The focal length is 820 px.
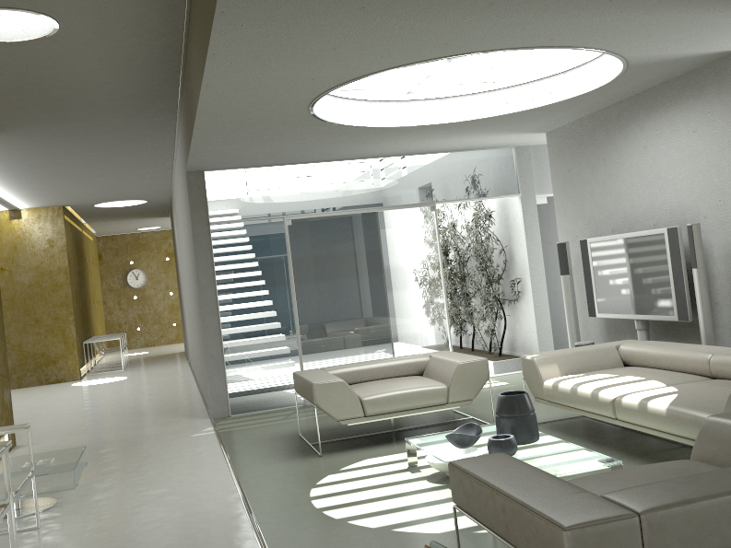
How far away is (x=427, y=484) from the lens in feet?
17.1

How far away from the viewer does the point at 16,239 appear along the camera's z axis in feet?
49.6

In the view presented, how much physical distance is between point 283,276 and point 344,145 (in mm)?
1729

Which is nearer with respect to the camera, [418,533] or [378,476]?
[418,533]

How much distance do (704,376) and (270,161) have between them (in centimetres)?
504

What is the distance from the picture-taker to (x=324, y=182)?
9.26 meters

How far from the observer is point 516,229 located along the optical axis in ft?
32.9

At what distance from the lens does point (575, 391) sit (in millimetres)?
5779

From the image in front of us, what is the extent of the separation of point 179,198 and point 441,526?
8564mm

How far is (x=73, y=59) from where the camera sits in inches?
250

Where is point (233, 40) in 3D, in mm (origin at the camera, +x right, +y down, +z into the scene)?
(-708, -1258, 4357)

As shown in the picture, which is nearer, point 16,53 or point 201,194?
point 16,53

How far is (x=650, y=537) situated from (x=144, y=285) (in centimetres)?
2208

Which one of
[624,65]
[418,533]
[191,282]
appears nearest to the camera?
[418,533]

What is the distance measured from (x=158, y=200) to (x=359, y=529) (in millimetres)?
12790

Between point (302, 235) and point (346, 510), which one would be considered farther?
point (302, 235)

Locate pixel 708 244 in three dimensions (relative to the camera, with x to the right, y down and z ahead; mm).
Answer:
(2763, -239, 6585)

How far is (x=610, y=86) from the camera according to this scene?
6.80 m

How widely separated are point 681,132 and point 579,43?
6.37ft

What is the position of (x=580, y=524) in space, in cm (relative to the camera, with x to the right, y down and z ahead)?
(63, 73, 241)

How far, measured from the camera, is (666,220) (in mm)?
7078

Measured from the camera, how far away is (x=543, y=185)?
391 inches

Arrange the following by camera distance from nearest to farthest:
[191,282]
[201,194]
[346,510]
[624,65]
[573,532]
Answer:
[573,532]
[346,510]
[624,65]
[201,194]
[191,282]
